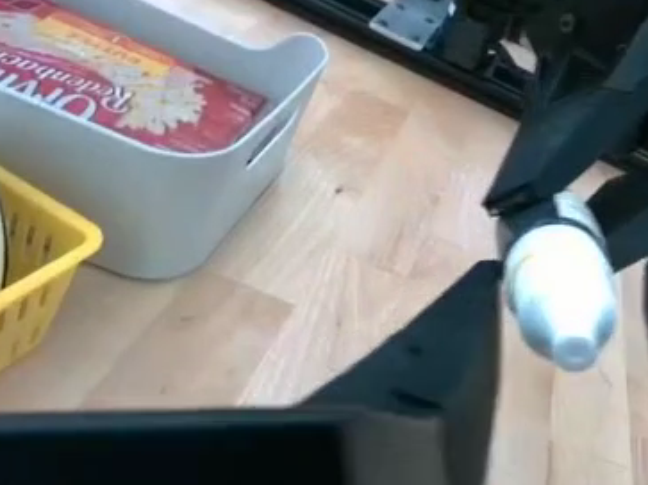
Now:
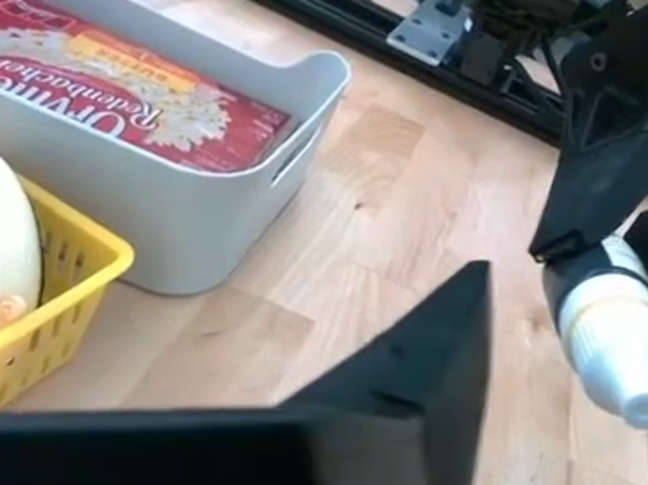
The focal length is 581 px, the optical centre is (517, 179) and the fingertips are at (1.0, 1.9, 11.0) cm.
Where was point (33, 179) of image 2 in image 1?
out of view
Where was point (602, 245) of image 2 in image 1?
[553, 198]
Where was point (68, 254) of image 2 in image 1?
[36, 237]
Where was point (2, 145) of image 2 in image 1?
out of view
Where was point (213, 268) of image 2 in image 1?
[188, 252]
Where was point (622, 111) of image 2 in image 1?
[586, 71]
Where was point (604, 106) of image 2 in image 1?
[571, 68]
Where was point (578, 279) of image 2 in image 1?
[525, 228]
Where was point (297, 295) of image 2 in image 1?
[275, 279]
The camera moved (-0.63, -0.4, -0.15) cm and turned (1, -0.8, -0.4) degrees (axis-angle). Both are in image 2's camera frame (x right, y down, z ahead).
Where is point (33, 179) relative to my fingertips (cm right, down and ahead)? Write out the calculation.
Match in image 1: out of view, so can't triangulate
Estimated depth ≈ 21.5 cm
Right of the camera ≈ -18.2 cm
Down from the camera ≈ 0.0 cm
From the fingertips = (right, down, depth) − fingertips = (-18.2, 0.0, 21.5) − (1.0, 1.9, 11.0) = (-19.2, -1.9, 10.5) cm
Between the fingers? no
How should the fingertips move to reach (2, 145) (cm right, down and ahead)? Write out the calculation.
Match in image 1: out of view, so can't triangulate
Estimated depth ≈ 20.9 cm
Right of the camera ≈ -18.8 cm
Down from the camera ≈ -1.3 cm
From the fingertips = (right, down, depth) − fingertips = (-18.8, -1.3, 20.9) − (1.0, 1.9, 11.0) = (-19.8, -3.2, 9.9) cm
Between the fingers? no
